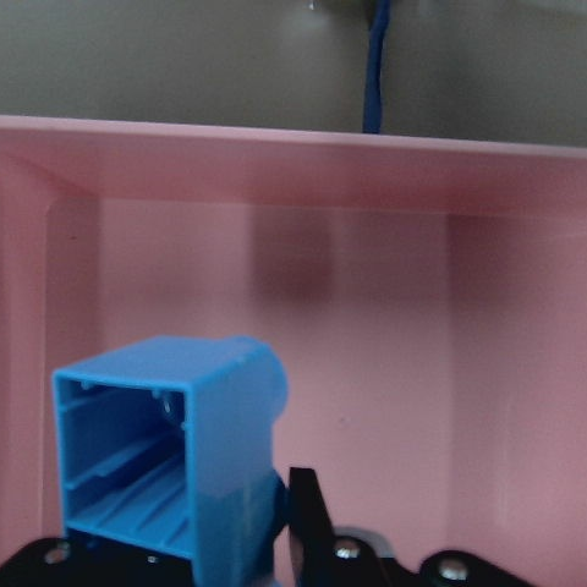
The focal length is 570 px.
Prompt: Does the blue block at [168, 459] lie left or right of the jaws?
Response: left

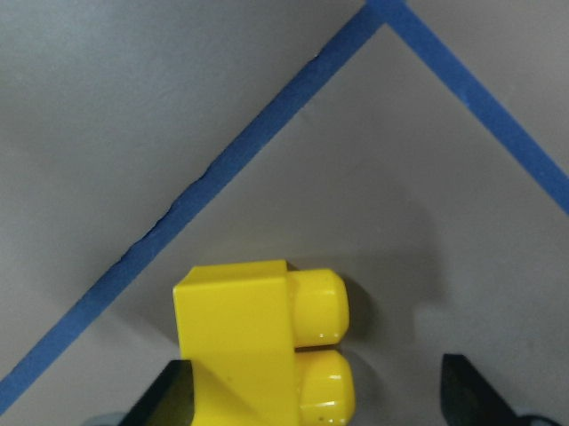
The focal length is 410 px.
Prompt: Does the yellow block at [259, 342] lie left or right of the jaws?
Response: left

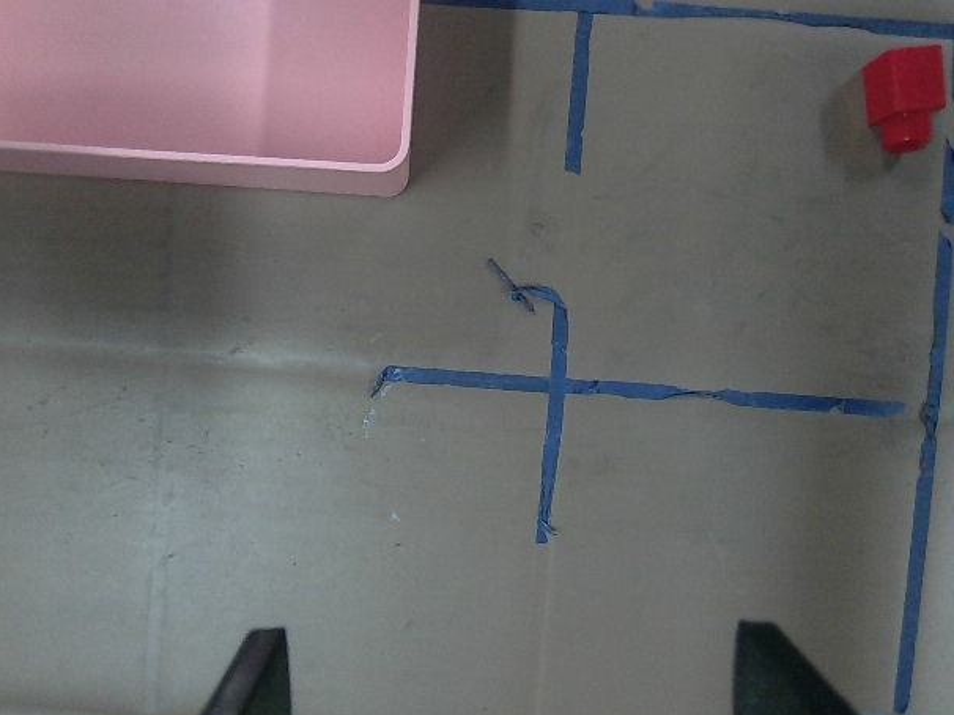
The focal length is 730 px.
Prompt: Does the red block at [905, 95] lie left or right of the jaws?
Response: right

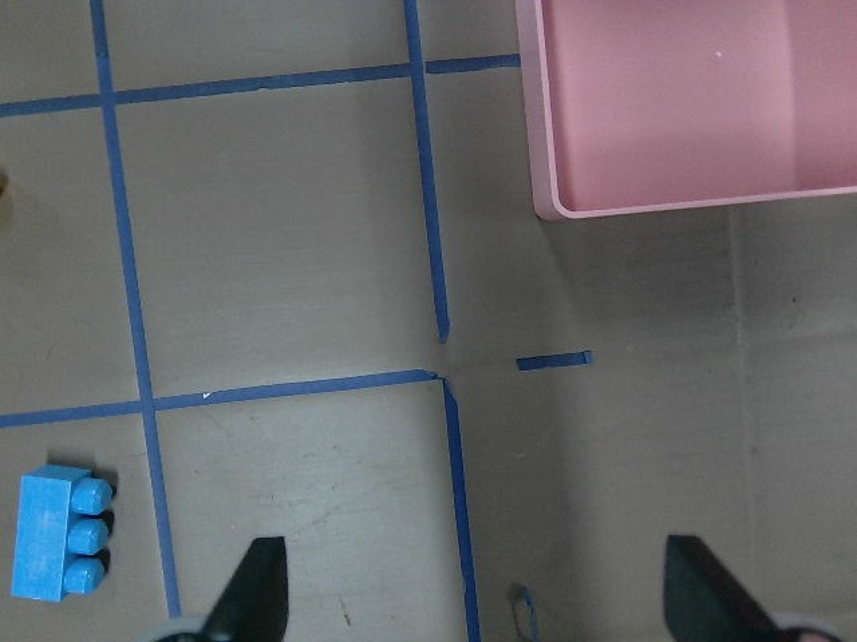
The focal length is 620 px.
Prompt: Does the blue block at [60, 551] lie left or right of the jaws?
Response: left

